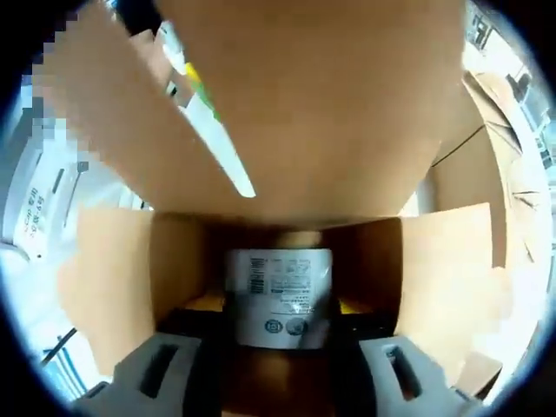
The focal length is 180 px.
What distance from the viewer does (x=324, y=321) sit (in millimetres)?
84

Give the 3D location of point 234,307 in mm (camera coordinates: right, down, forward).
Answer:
(-27, 56, 90)

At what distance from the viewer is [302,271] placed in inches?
3.65

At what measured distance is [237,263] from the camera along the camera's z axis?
0.098m

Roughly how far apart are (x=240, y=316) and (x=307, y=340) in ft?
0.129

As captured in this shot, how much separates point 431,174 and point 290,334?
0.177 m

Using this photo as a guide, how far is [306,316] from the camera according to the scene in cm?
8.5

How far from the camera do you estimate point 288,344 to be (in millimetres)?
81

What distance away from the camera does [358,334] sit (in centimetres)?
6.2

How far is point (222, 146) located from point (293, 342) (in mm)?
166

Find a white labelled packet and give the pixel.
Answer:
[278, 278]

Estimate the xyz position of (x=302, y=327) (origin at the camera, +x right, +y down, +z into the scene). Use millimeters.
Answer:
(11, 63, 84)

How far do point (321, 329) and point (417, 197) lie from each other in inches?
5.13

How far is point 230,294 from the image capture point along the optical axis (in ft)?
0.312

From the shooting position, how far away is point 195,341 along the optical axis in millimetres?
54
